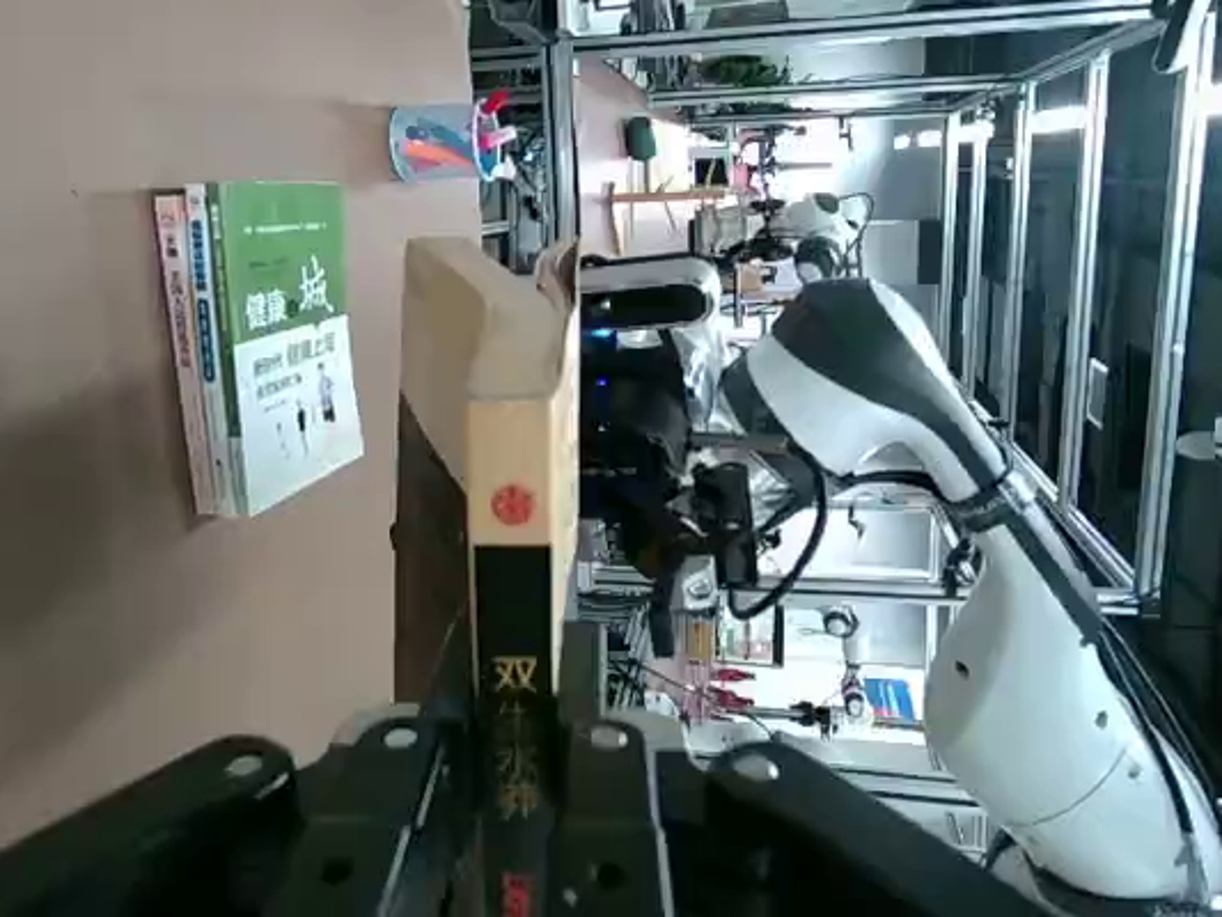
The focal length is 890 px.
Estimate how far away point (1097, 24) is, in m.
1.741
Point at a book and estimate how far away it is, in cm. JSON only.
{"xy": [168, 205], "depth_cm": 59.7}
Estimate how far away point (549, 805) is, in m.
0.121
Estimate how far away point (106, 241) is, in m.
0.552
